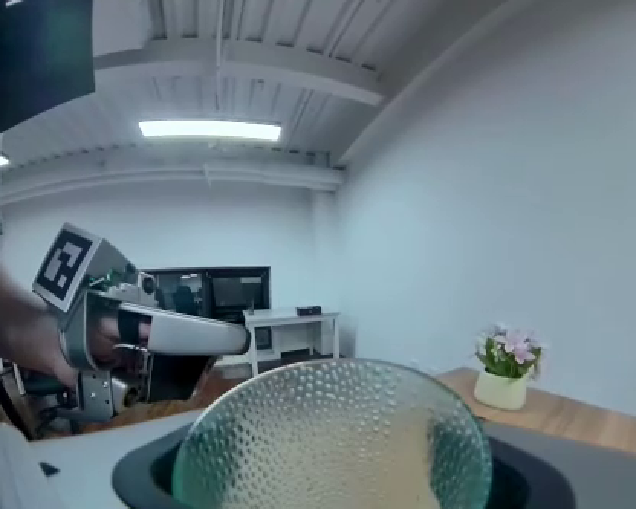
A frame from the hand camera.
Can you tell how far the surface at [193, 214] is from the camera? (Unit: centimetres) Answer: I'd estimate 311.7 centimetres.
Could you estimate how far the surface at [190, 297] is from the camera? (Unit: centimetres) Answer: Estimated at 318.9 centimetres.
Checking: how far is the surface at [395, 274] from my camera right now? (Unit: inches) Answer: The camera is 74.5 inches from the surface at [395, 274].
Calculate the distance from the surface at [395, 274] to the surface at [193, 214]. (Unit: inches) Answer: Roughly 109.7 inches.
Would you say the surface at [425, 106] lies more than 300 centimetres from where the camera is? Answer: no
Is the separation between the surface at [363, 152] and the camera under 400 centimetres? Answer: yes
